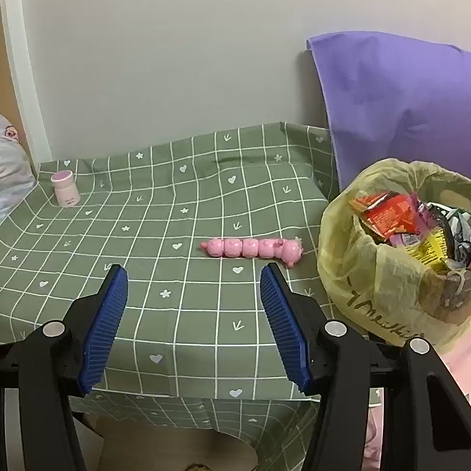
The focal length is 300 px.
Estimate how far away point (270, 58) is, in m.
0.522
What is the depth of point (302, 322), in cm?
8.4
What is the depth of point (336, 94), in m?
0.472
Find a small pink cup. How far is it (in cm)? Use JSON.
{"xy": [65, 188], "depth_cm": 59.7}
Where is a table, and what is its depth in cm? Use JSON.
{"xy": [144, 336], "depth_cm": 33.1}
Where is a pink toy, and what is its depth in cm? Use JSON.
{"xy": [253, 248], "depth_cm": 42.6}
